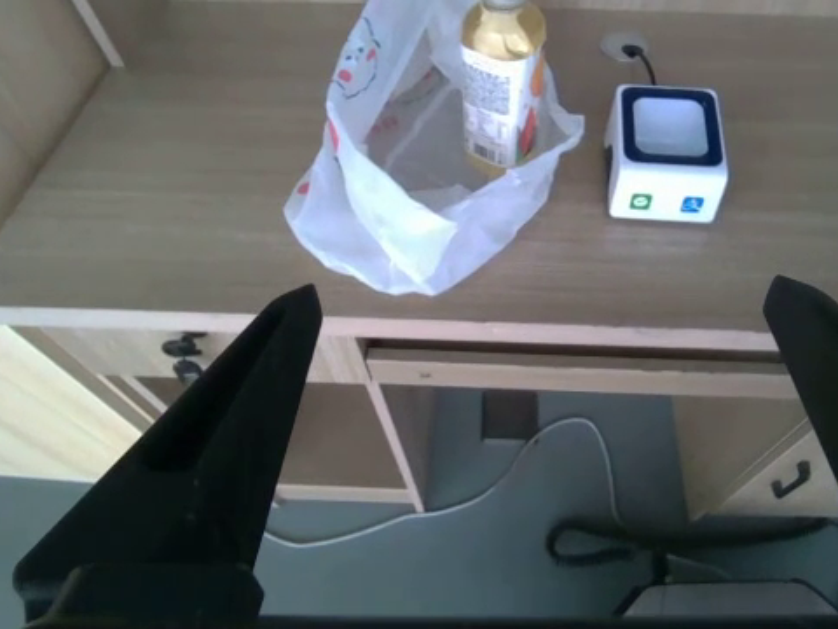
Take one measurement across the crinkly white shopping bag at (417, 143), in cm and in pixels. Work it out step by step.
Physical size ≈ 18.9 cm
Endpoints: (326, 95), (540, 207)
Size in pixels = √((540 - 326)² + (207 - 95)²) = 242 px
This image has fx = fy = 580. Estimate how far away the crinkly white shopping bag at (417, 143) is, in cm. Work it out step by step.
Depth = focal length · physical size / size in pixels = 580 · 18.9 / 242 = 45.3 cm
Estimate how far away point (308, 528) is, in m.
1.068
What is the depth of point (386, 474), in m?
1.016
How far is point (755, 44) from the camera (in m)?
0.680
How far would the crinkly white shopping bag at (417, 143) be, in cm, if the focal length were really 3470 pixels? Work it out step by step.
Depth = focal length · physical size / size in pixels = 3470 · 18.9 / 242 = 271.0 cm
